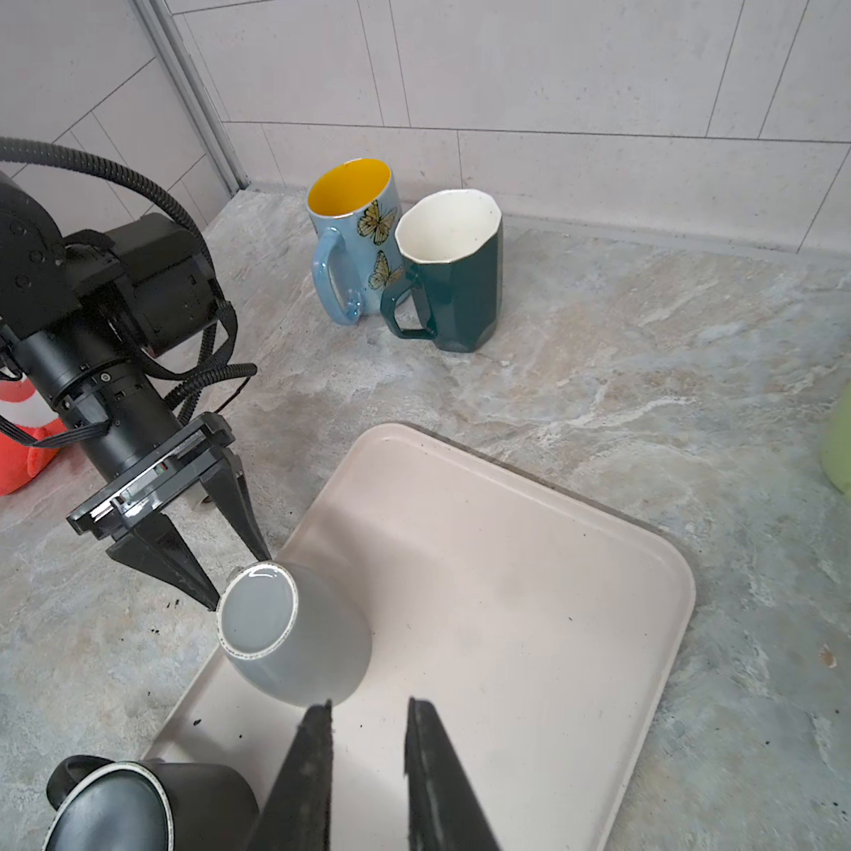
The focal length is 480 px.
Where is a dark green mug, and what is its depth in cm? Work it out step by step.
Position in the image: (451, 225)
Endpoints: (402, 259), (501, 278)
Size in the image = √((501 − 402)² + (278 − 259)²) = 101 px
Real size ≈ 8.4 cm
Depth = focal length × real size ÷ size in the image = 480 × 8.4 ÷ 101 = 39.9 cm
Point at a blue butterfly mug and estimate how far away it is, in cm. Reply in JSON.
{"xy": [371, 210], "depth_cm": 42.5}
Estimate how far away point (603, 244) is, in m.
0.48
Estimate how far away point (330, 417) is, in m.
0.47
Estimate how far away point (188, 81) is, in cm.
66.1
